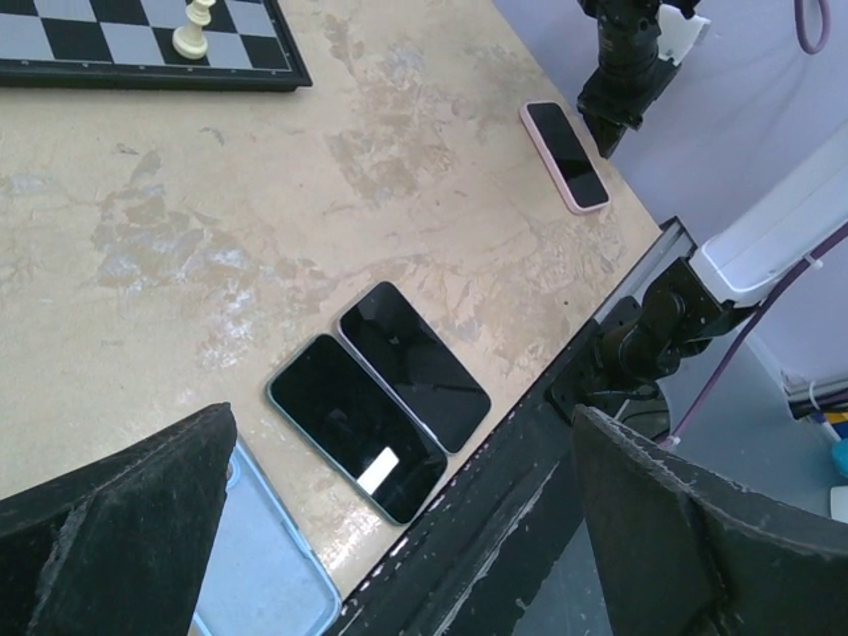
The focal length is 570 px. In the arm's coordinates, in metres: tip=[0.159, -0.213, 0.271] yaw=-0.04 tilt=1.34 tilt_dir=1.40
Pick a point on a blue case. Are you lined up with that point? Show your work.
Blue case: pixel (269, 595)
Where the gripper would land, going straight down: (206, 524)
Error right in the image ~ 0.044 m
Error up in the image ~ -0.039 m
Image right, in the arm's axes = (cos(yaw), sin(yaw)) = (cos(-0.04), sin(-0.04)) = (0.999, -0.040)
Image up, in the arm's axes = (-sin(yaw), cos(yaw)) = (0.040, 0.999)
Move = error right * image right + error up * image up = 0.044 * (0.999, -0.040) + (-0.039) * (0.040, 0.999) = (0.042, -0.041) m
Goal = tip + move = (0.159, -0.213) + (0.042, -0.041) = (0.201, -0.254) m
Distance to move = sqrt(0.042**2 + (-0.041)**2) = 0.059 m
Lined up (within 0.02 m)? 0.059 >= 0.02, so no
